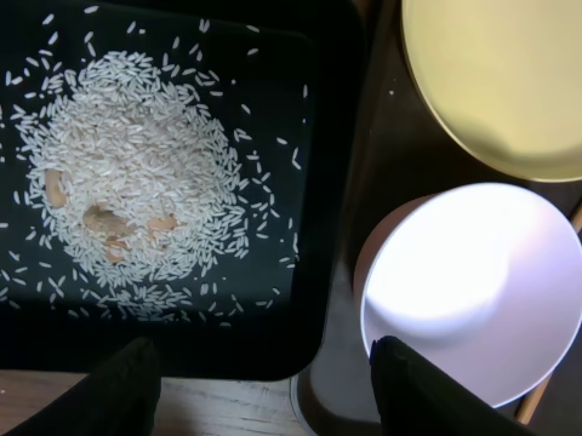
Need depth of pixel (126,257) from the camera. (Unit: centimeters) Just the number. 20.8
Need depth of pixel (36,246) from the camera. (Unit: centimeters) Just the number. 20.0
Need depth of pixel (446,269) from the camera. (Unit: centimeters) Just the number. 24.3
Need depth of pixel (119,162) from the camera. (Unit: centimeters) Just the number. 18.8
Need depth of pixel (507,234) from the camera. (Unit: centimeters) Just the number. 22.9
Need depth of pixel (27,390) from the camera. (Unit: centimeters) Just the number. 21.5
